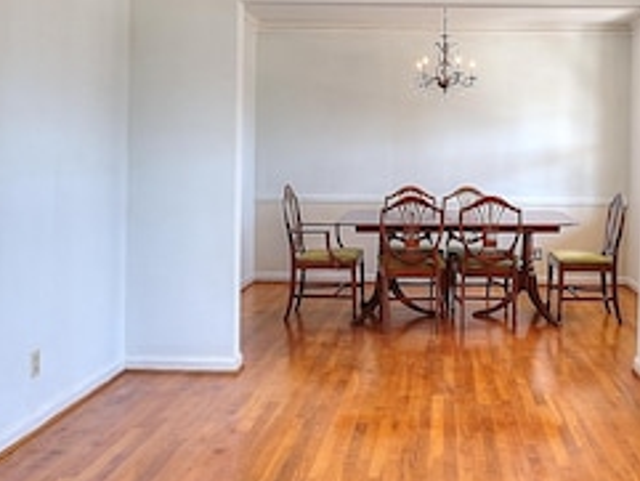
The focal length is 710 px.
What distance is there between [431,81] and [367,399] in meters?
3.55

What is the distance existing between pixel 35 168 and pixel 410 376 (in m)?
2.17

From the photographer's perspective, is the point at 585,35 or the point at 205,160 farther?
the point at 585,35

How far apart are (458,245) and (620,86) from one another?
2388 mm

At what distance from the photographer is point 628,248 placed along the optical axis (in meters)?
6.57

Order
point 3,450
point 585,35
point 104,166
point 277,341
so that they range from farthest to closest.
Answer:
point 585,35 > point 277,341 > point 104,166 > point 3,450

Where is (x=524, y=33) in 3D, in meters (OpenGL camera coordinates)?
(1.97, 1.99, -6.44)

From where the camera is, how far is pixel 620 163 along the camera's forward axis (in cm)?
649

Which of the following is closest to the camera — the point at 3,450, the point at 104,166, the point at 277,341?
the point at 3,450

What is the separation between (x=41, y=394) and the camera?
3.55 metres

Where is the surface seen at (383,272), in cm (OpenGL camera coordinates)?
(49, -21, -518)

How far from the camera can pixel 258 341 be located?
4.95 m

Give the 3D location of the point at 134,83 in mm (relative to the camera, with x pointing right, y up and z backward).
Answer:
(-1002, 899, -4174)

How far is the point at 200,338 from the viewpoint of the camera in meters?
4.26

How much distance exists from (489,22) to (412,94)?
1.01m

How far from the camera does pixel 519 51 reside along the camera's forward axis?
6497mm

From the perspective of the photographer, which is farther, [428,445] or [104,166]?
[104,166]

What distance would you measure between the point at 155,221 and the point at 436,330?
210cm

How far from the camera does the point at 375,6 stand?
156 inches

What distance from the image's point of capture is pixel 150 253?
427 centimetres

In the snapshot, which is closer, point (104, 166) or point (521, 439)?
point (521, 439)

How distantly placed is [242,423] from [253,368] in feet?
2.84

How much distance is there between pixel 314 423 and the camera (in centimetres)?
343
